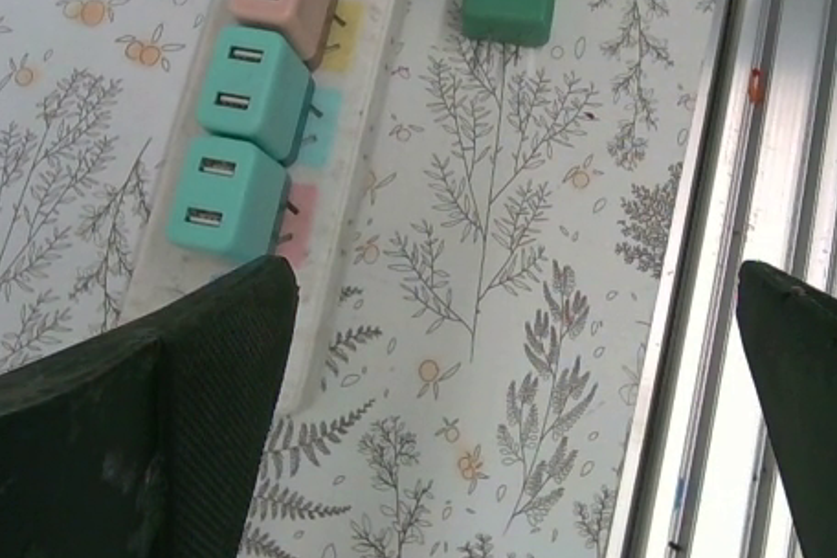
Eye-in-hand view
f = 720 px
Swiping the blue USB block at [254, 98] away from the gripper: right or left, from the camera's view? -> Left.
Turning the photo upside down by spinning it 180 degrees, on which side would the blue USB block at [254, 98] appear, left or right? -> Right.
